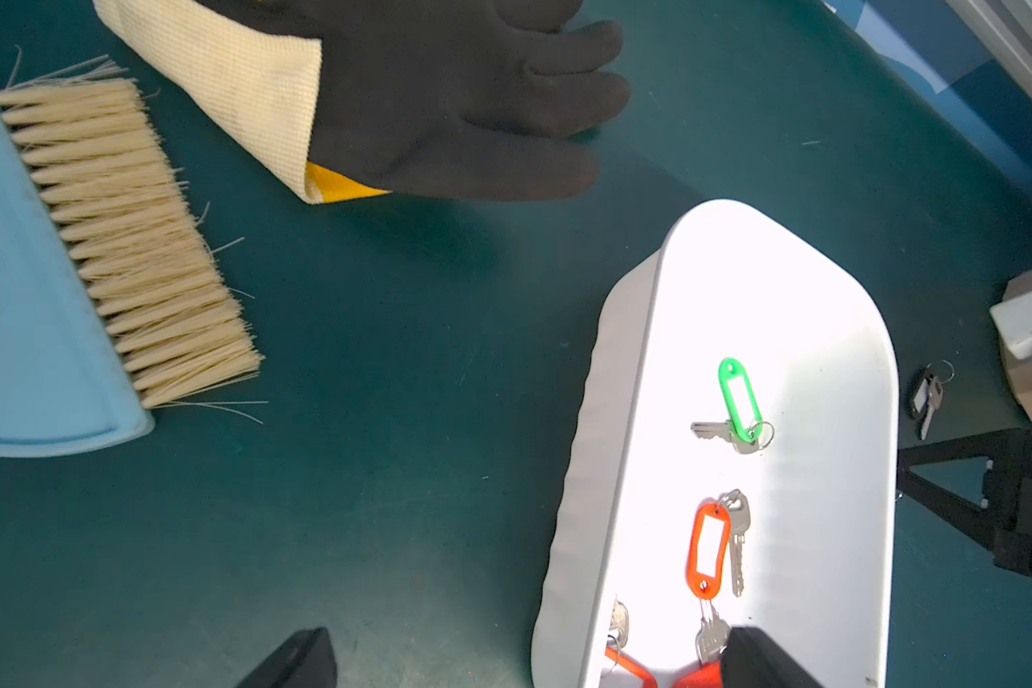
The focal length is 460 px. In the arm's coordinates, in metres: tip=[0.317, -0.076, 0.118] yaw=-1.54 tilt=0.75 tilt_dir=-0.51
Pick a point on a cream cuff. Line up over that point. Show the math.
Cream cuff: at (224, 72)
Going straight down, the gripper lands at: (420, 537)
Gap right in the image ≈ -0.078 m
Gap up in the image ≈ 0.154 m
Image right, in the arm's axes = (cos(yaw), sin(yaw)) = (cos(-1.54), sin(-1.54)) = (0.031, -1.000)
Image up, in the arm's axes = (-sin(yaw), cos(yaw)) = (1.000, 0.031)
Move = gap right × image right + gap up × image up = -0.078 × (0.031, -1.000) + 0.154 × (1.000, 0.031) = (0.152, 0.083) m
Goal = tip + move = (0.317, -0.076) + (0.152, 0.083) = (0.469, 0.007) m
Distance to move = √(0.152² + 0.083²) = 0.173 m
Lined up before moving (within 0.02 m)? 0.173 ≥ 0.02, so no
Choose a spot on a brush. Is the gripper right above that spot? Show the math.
Brush: at (122, 239)
Going straight down, the gripper lands at: (420, 537)
Gap right in the image ≈ -0.106 m
Gap up in the image ≈ 0.101 m
Image right, in the arm's axes = (cos(yaw), sin(yaw)) = (cos(-1.54), sin(-1.54)) = (0.031, -1.000)
Image up, in the arm's axes = (-sin(yaw), cos(yaw)) = (1.000, 0.031)
Move = gap right × image right + gap up × image up = -0.106 × (0.031, -1.000) + 0.101 × (1.000, 0.031) = (0.098, 0.109) m
Goal = tip + move = (0.317, -0.076) + (0.098, 0.109) = (0.415, 0.033) m
Distance to move = √(0.098² + 0.109²) = 0.147 m
Lined up (within 0.02 m)? 0.147 ≥ 0.02, so no
